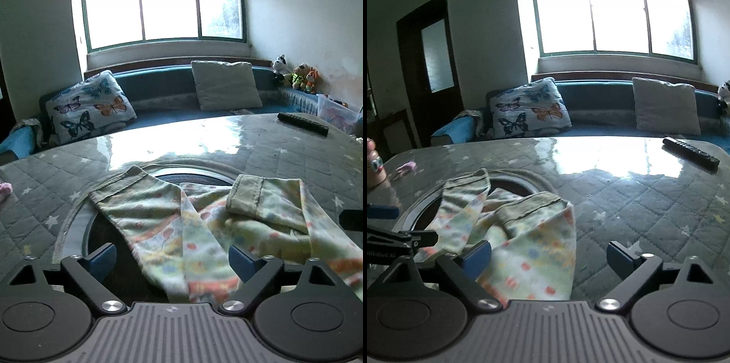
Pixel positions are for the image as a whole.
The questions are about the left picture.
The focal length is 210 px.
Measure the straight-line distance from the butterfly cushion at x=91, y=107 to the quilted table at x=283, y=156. ~1.38 metres
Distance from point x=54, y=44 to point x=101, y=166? ~1.76 metres
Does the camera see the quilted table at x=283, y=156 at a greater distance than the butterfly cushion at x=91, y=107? no
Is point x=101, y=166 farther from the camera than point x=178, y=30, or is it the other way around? point x=178, y=30
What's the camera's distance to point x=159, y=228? ~0.24 metres
